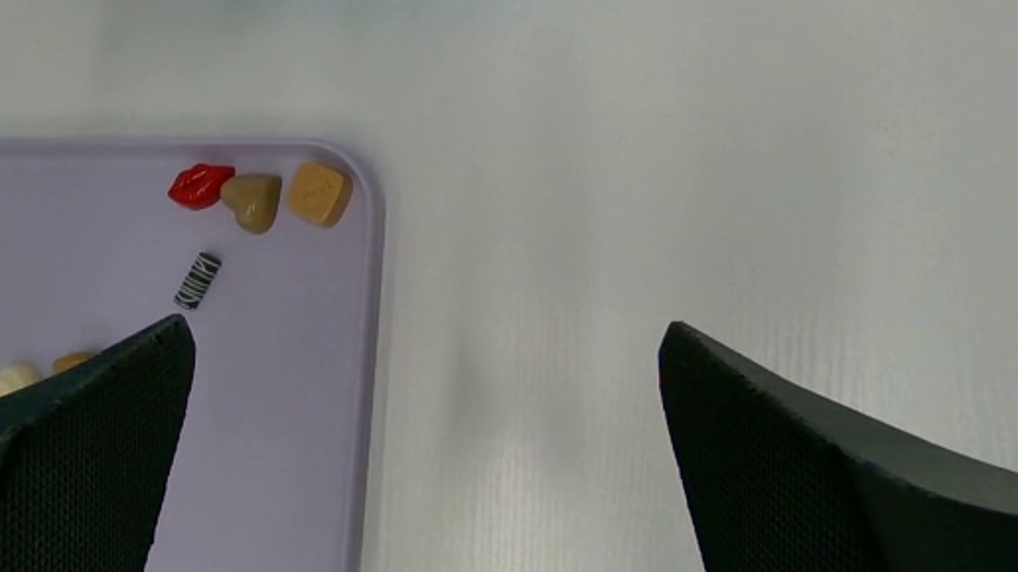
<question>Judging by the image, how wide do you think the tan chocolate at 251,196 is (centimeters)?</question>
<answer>2.5 centimeters</answer>
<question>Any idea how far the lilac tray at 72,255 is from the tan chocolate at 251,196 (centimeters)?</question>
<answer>10.2 centimeters</answer>
